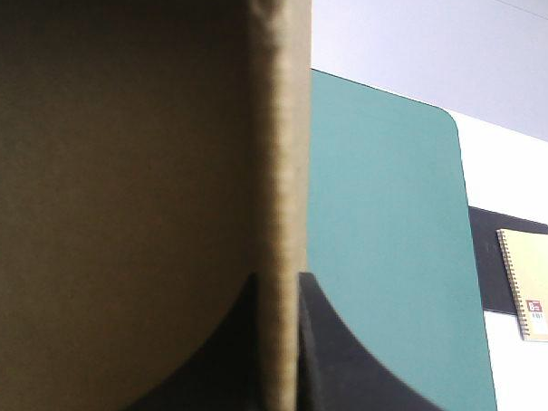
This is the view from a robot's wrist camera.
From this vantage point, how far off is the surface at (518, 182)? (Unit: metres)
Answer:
0.907 metres
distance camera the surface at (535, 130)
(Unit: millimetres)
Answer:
1029 millimetres
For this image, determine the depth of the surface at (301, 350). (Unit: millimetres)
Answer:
85 millimetres
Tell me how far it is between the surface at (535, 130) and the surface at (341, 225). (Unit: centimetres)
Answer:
74.5 centimetres
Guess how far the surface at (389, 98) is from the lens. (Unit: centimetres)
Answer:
64.9 centimetres
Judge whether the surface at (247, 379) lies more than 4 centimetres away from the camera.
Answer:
yes
